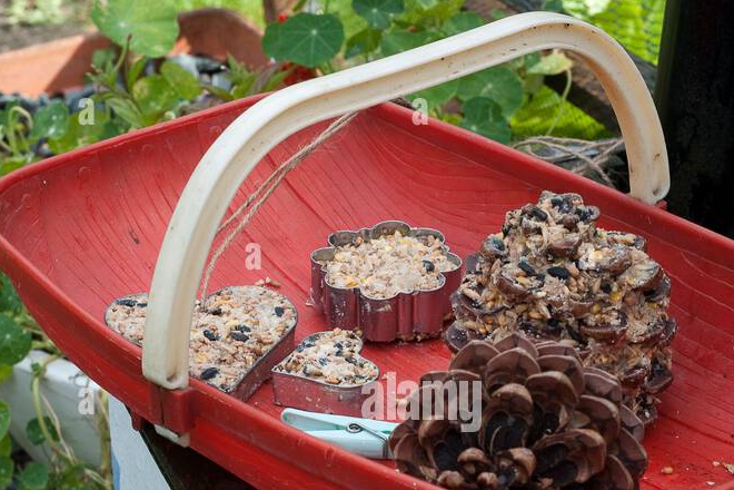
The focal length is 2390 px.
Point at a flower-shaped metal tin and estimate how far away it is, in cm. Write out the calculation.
Pixel: (392, 310)
Endpoints: (313, 276), (450, 304)
Span in the image = sqrt((450 - 313)^2 + (304 - 276)^2) = 140 px
True span: about 7.6 cm
Distance = focal length * true span / span in the image = 2390 * 7.6 / 140 = 129.7 cm
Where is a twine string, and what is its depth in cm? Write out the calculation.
Pixel: (265, 195)
Endpoints: (201, 302), (348, 111)
Span in the image = sqrt((348 - 201)^2 + (302 - 111)^2) = 241 px
True span: about 12.6 cm
Distance = focal length * true span / span in the image = 2390 * 12.6 / 241 = 125.0 cm
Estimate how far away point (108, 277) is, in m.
1.30
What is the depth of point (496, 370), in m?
1.07
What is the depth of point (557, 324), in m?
1.19
